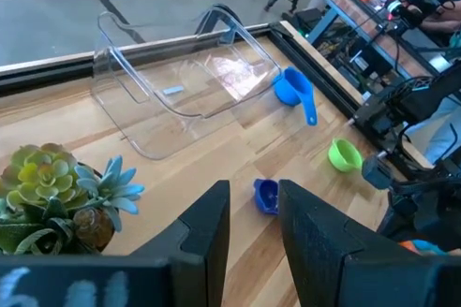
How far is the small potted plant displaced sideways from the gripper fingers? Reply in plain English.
Something like 0.141 m to the left.
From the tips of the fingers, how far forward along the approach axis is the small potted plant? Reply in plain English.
The small potted plant is 0.086 m ahead.
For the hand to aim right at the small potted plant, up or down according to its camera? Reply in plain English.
Move down in the image.
